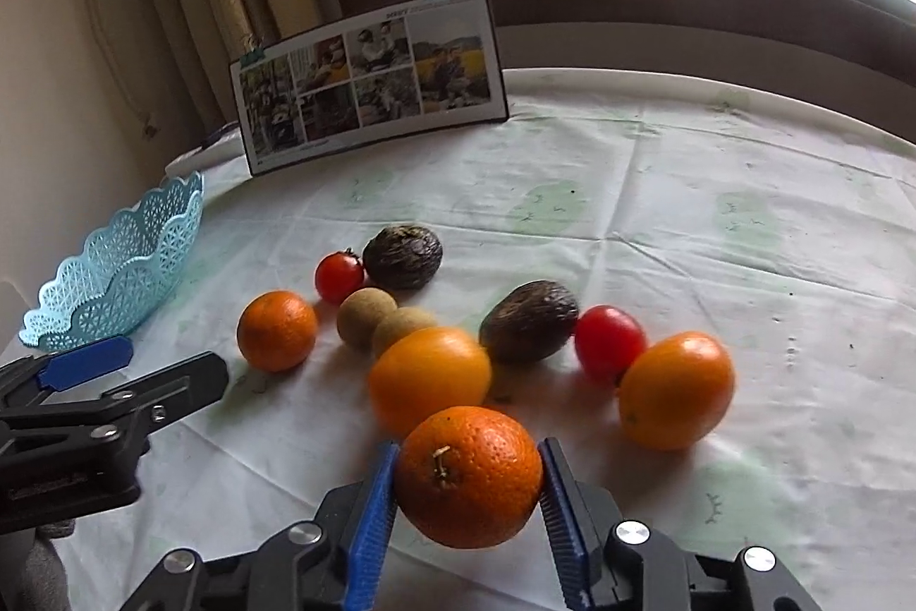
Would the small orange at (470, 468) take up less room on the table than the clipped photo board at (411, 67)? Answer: yes
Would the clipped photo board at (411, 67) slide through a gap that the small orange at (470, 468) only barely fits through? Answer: no
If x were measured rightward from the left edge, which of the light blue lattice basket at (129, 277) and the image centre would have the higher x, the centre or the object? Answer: the centre
